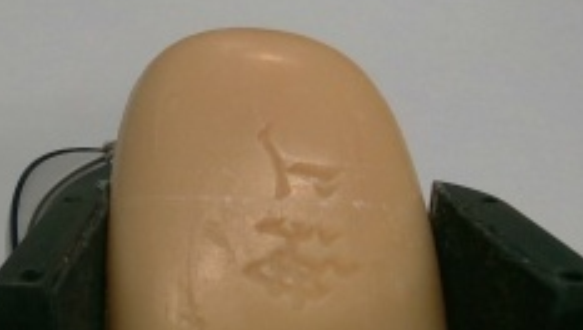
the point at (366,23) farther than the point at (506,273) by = 25.8 cm.
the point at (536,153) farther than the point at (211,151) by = 21.8 cm.
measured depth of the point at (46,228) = 7.7 cm.
